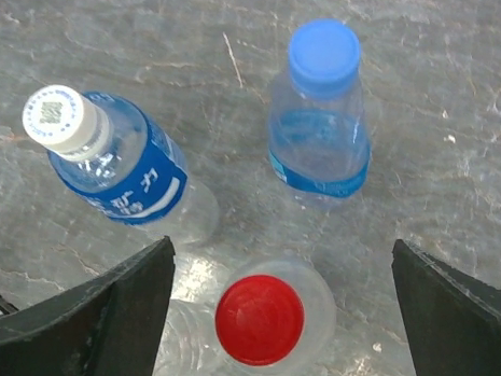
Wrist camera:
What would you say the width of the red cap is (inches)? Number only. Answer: 1.2
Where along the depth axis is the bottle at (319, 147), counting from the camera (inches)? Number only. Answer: 9.5
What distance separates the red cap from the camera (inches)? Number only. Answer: 5.8
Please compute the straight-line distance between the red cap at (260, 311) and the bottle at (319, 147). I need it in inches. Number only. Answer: 4.7
